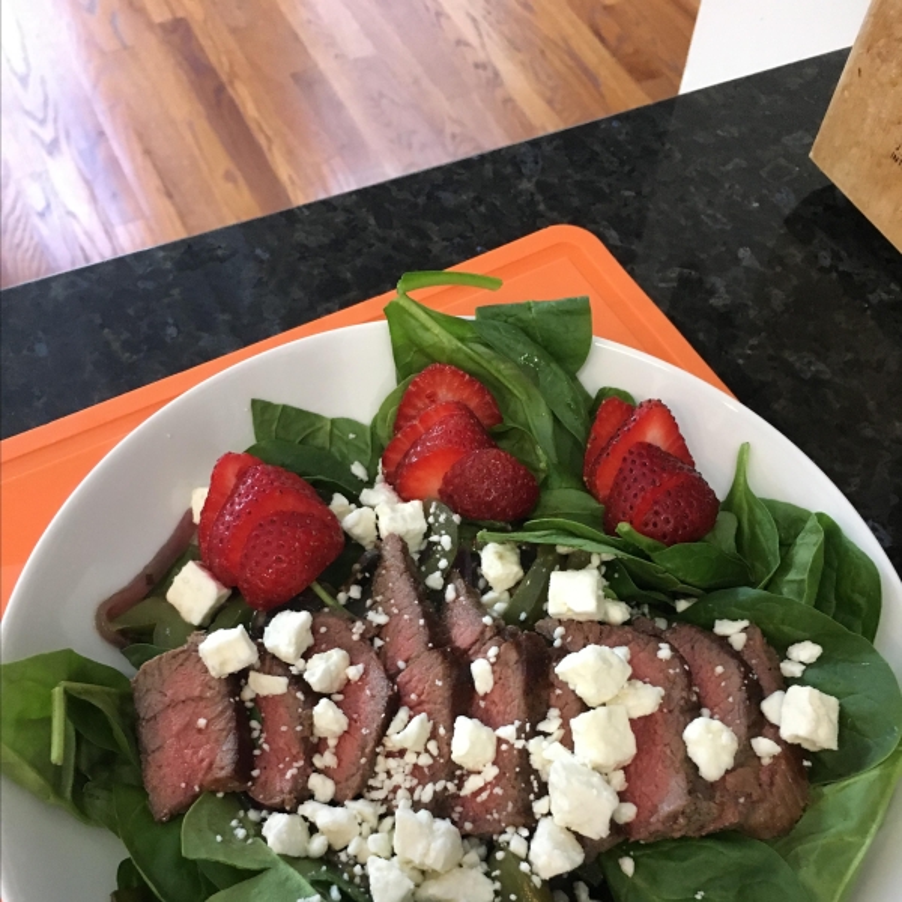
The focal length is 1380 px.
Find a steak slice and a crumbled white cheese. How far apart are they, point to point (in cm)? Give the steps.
Steak slice: pixel (654, 735), depth ≈ 36.4 cm
Crumbled white cheese: pixel (581, 799), depth ≈ 34.6 cm
Gap in the image plane ≈ 2.4 cm
Depth gap = 36.4 - 34.6 = 1.8 cm
Distance = sqrt(gap in the image plane^2 + depth gap^2) = sqrt(2.4^2 + 1.8^2) = 3.0 cm
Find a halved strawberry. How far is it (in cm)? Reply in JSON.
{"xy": [253, 511], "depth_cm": 38.2}
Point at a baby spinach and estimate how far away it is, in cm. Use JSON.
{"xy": [826, 674], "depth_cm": 36.9}
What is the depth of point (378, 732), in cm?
36.3
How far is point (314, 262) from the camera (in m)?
0.512
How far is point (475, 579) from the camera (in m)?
0.399
